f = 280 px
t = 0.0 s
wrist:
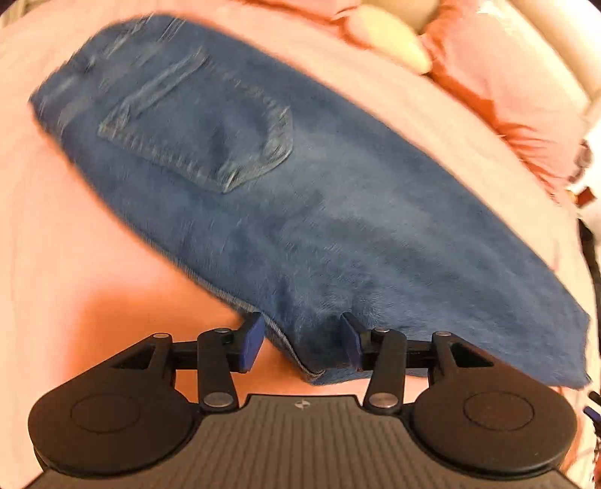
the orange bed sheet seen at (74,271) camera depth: 147 mm
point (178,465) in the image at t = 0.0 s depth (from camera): 39 mm
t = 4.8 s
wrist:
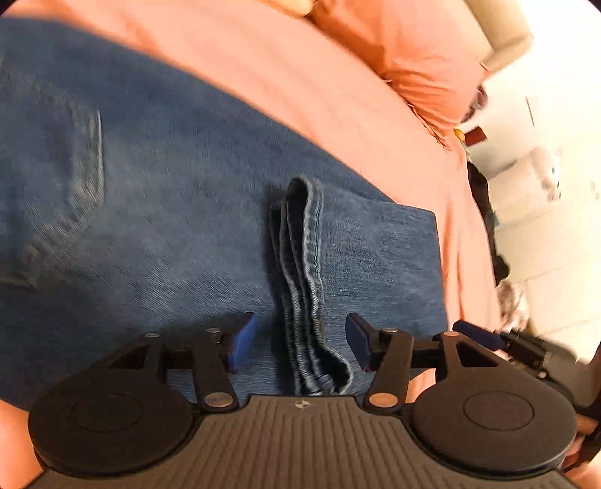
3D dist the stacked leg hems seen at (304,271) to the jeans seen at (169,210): 86 mm
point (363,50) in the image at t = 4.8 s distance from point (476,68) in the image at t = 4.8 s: 448 mm
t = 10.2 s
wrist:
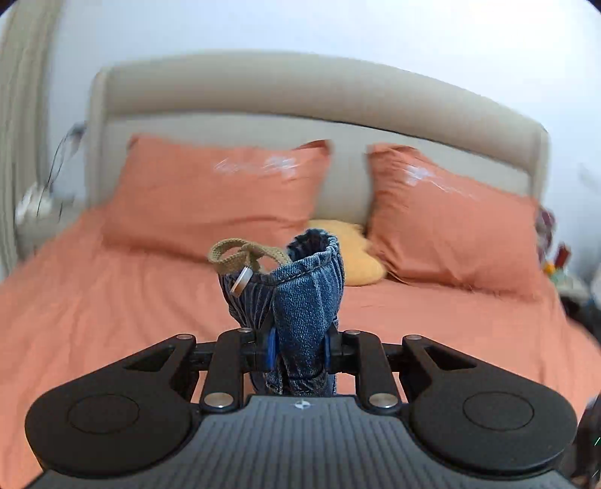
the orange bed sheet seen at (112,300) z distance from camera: 547 mm
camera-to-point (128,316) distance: 518 mm
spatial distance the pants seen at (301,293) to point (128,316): 572 mm
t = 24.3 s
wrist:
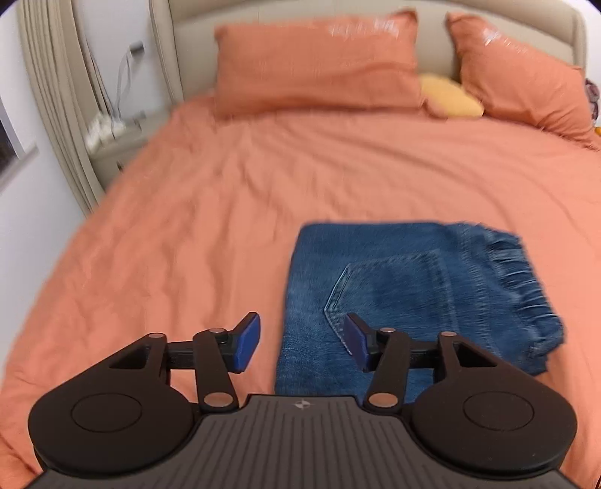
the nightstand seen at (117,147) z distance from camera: 936 mm
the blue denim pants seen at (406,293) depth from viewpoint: 275 mm
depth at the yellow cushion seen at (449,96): 698 mm
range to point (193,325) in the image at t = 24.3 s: 311 mm
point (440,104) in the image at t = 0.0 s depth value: 479 mm
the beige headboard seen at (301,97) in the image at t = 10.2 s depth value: 903 mm
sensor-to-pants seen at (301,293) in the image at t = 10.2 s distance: 112 mm
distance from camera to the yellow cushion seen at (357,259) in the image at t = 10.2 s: 798 mm
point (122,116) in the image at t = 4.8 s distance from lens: 141 mm
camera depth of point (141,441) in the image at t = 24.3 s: 41 mm
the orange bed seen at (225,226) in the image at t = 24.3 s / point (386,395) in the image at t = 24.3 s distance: 403 mm
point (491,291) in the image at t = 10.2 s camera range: 786 mm
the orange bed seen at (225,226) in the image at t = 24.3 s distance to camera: 432 mm
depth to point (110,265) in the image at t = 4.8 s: 116 mm
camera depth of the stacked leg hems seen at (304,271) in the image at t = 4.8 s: 165 mm
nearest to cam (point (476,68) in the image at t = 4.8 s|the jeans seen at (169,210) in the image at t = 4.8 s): the jeans seen at (169,210) in the image at t = 4.8 s
